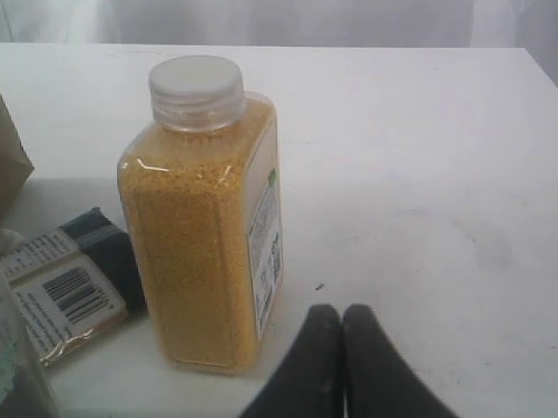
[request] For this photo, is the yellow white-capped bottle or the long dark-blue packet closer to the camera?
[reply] The yellow white-capped bottle.
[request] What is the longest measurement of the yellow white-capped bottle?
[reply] Approx. 6.6 inches.
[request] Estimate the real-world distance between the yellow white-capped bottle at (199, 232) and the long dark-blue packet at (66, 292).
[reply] Approx. 5.1 inches.
